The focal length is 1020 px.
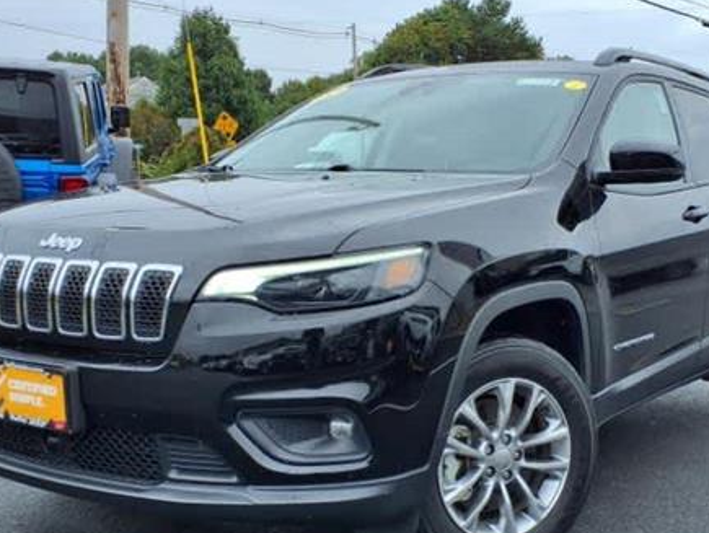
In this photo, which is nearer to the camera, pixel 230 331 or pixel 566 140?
pixel 230 331

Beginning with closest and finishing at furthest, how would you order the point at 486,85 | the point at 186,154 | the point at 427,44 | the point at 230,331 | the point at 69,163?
1. the point at 230,331
2. the point at 486,85
3. the point at 69,163
4. the point at 186,154
5. the point at 427,44

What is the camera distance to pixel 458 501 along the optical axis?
3298mm

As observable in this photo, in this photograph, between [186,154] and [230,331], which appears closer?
[230,331]

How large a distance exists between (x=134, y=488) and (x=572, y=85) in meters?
2.42

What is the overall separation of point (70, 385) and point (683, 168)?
2505 mm

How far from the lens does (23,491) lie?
434 cm

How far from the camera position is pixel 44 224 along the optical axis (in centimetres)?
332

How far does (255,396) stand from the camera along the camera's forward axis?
113 inches

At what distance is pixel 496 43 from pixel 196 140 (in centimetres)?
4334

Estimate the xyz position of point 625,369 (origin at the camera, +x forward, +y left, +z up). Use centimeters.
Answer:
(402, -109, -41)

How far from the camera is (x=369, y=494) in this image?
115 inches

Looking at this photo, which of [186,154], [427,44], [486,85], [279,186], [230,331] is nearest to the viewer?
[230,331]

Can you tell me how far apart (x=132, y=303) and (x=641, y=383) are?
222 cm

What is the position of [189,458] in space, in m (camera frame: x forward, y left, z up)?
(2.96, 0.48, -0.56)

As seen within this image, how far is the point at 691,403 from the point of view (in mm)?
6073

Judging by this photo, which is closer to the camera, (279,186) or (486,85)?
(279,186)

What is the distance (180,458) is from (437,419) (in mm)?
773

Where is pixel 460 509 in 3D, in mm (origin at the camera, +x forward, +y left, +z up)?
(3337, -354, -812)

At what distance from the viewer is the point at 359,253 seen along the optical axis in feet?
9.70

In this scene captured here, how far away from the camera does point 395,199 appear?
3.29 m

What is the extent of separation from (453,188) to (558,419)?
89 cm

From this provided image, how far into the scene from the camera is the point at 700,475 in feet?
15.0
